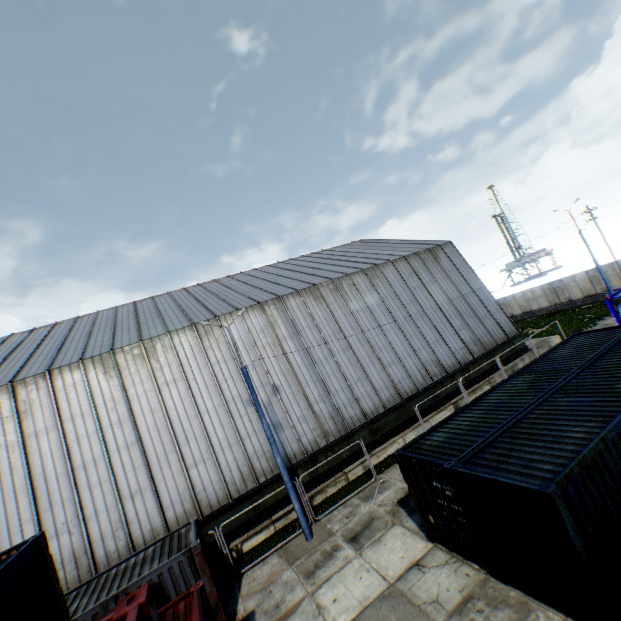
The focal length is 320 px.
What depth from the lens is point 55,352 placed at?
18.9 metres

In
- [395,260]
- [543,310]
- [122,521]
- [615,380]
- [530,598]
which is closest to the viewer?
[530,598]

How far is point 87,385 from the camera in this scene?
639 inches

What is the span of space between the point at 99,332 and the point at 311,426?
15.2 metres

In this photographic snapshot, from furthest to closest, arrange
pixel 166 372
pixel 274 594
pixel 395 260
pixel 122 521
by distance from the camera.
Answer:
pixel 395 260 > pixel 166 372 > pixel 122 521 > pixel 274 594

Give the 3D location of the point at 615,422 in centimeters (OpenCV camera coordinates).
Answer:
(723, 266, 751)

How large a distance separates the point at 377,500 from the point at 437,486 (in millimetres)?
5930

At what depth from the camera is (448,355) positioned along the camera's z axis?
23.1m

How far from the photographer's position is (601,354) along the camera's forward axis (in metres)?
12.0

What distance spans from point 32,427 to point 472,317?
28350 mm

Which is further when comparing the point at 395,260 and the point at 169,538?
the point at 395,260

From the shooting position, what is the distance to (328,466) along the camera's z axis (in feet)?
58.2

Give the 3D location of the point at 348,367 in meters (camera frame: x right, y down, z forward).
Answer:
(2.45, 3.70, 20.61)

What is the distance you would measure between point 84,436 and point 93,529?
402 centimetres

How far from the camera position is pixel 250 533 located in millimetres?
14944

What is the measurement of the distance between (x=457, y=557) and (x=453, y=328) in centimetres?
1733

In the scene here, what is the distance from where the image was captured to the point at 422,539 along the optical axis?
10731mm

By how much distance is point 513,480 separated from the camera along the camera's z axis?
6.97 metres

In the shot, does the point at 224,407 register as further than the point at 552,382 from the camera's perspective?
Yes

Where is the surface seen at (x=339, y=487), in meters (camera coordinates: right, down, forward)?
(1.53, 9.40, 16.86)

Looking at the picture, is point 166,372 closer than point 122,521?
No

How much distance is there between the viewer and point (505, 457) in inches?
322

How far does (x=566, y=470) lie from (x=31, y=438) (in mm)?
20112
